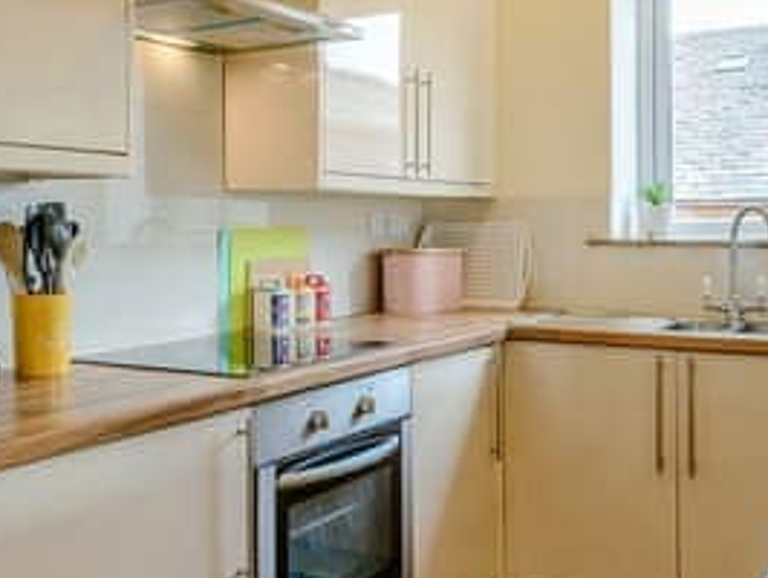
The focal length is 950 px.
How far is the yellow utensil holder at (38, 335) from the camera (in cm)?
188.3
